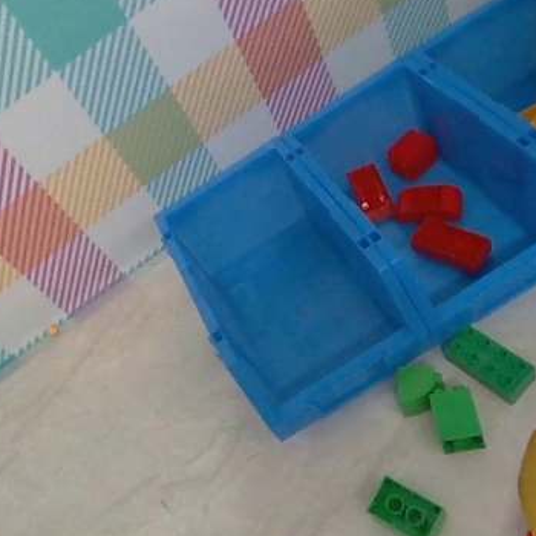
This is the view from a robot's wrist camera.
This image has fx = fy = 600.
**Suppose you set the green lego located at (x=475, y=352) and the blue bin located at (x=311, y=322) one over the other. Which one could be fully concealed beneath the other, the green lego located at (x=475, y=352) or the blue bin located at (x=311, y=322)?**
The green lego

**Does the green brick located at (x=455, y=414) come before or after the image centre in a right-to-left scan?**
Before

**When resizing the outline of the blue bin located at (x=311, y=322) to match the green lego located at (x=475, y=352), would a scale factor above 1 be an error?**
Yes

